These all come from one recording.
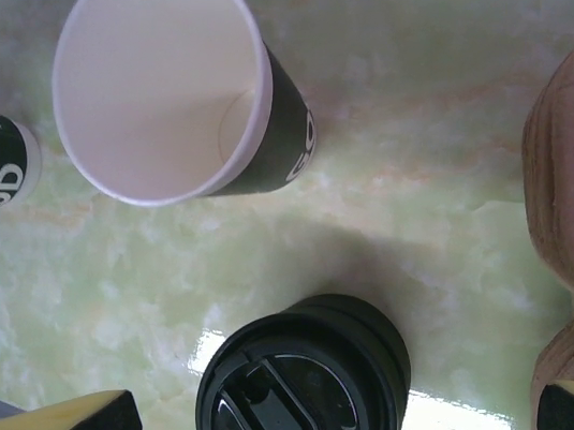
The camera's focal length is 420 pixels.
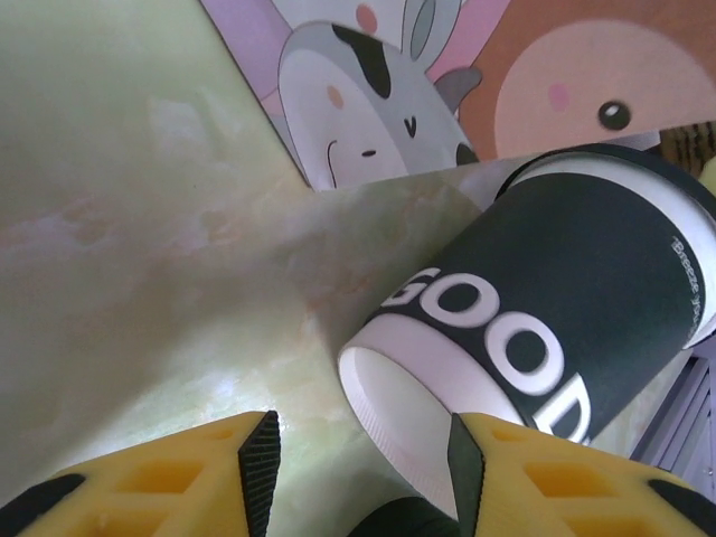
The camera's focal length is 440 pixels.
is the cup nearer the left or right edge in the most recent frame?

right

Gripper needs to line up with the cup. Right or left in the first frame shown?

left

